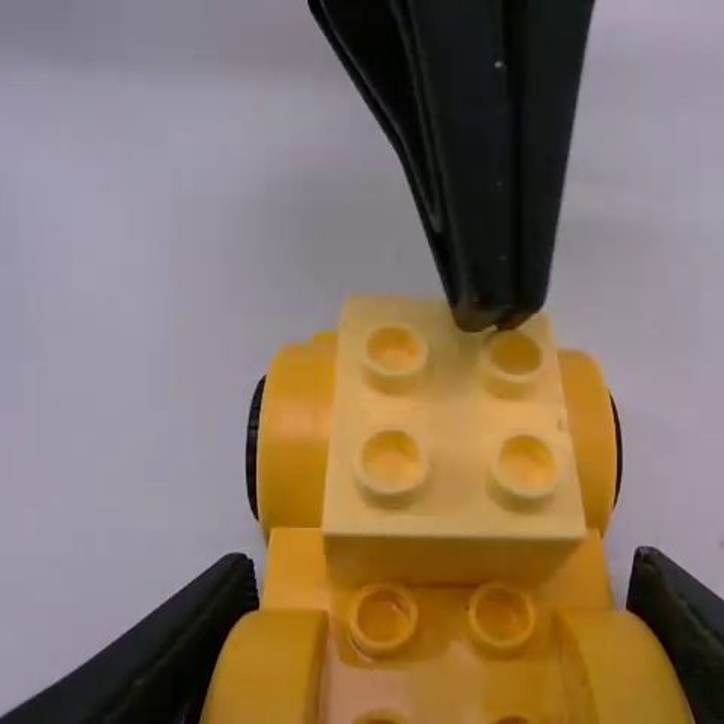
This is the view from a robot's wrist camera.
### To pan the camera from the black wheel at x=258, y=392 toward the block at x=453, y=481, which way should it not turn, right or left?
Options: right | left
left

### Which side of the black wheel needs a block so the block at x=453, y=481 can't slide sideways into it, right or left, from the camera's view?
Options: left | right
right

